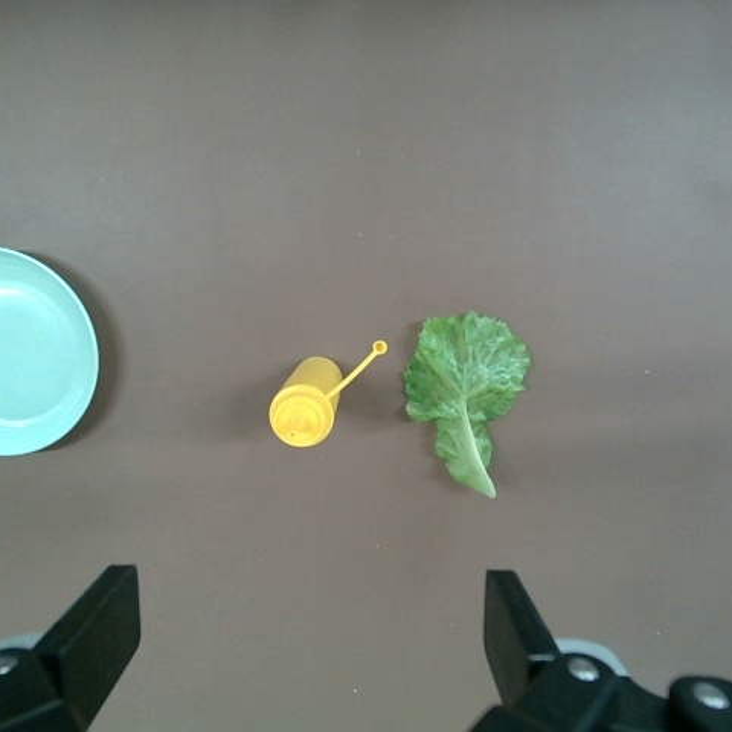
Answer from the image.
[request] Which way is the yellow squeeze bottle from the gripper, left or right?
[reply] The yellow squeeze bottle? left.
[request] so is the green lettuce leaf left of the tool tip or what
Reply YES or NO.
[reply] NO
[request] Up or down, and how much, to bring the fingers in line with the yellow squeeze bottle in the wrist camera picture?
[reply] Looks like 5 millimeters up.
